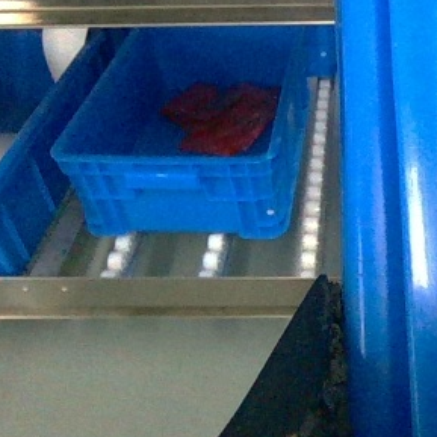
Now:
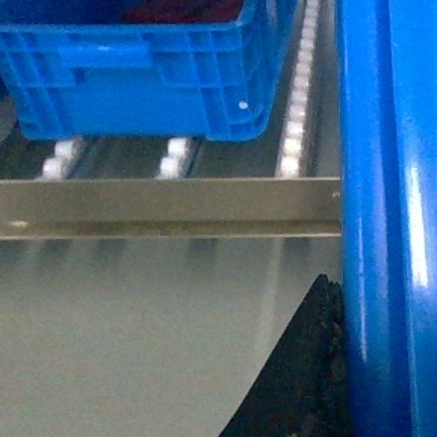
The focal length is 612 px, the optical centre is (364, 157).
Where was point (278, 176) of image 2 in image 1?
[298, 269]
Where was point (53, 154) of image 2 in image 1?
[115, 249]
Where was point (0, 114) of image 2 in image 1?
[69, 211]
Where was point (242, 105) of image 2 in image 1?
[269, 212]
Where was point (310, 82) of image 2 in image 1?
[323, 176]
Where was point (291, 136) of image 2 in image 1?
[308, 232]
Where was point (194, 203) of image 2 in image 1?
[232, 294]
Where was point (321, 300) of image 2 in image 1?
on the gripper
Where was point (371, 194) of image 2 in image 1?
on the gripper
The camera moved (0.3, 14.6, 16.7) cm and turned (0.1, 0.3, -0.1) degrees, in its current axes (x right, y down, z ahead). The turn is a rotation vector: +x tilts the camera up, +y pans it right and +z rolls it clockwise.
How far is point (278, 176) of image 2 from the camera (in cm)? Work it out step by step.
Match in image 1: (298, 269)
Lens distortion: small
With the camera's turn undone = (298, 269) rotated by (-0.1, -0.3, 0.1) degrees = (295, 270)
Parallax in y = 270 − 176 = 94 px
Pixels from centre = 270 − 157 = 113 px
Depth = (focal length × move down − pixels from centre × move ahead) ÷ parallax = (612 × 14.6 − 113 × 16.7) ÷ 94 = (8935.2 − 1887.1) ÷ 94 = 7048.1 ÷ 94 = 75.0 cm
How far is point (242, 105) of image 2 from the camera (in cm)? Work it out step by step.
Match in image 1: (269, 212)
Lens distortion: small
With the camera's turn undone = (269, 212) rotated by (-0.1, -0.3, 0.1) degrees = (266, 213)
Parallax in y = 213 − 105 = 108 px
Pixels from centre = 213 − 157 = 56 px
Depth = (focal length × move down − pixels from centre × move ahead) ÷ parallax = (612 × 14.6 − 56 × 16.7) ÷ 108 = (8935.2 − 935.2) ÷ 108 = 8000 ÷ 108 = 74.1 cm
